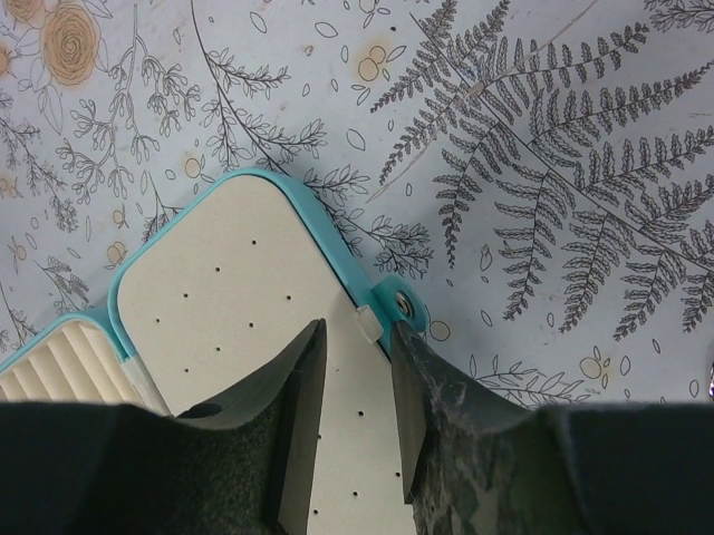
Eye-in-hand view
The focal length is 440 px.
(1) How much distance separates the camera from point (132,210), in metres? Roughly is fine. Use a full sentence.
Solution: Point (132,210) lies at roughly 0.22 metres from the camera.
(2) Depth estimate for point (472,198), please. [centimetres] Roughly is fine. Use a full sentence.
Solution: Point (472,198) sits 16 centimetres from the camera.
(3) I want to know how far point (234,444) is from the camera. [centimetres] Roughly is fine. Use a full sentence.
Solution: Point (234,444) has a depth from the camera of 5 centimetres.
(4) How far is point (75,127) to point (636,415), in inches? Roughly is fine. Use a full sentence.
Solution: The distance from point (75,127) to point (636,415) is 11 inches.
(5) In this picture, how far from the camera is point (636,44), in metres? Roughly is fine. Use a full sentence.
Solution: The range from the camera to point (636,44) is 0.14 metres.
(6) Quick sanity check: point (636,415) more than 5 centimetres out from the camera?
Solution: No.
